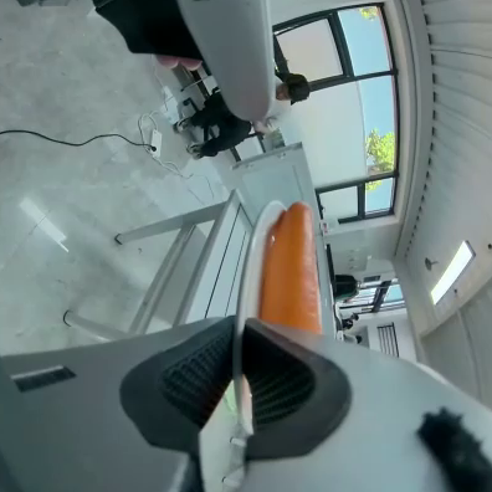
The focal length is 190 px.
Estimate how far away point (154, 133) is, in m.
1.307
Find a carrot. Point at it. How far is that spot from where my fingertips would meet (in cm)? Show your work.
Where the fingertips would meet: pixel (233, 310), depth ≈ 10.7 cm
Carrot: pixel (290, 283), depth ≈ 12.0 cm
Ahead = object depth - fingertip depth = 12.0 - 10.7 = 1.3 cm
Right of the fingertips ≈ 3.7 cm
Down from the fingertips ≈ -1.1 cm
Distance = √(ahead² + right² + down²) = √(1.3² + 3.7² + (-1.1)²) = 4.1 cm
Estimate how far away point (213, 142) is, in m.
1.666
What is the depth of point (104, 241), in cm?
86.2
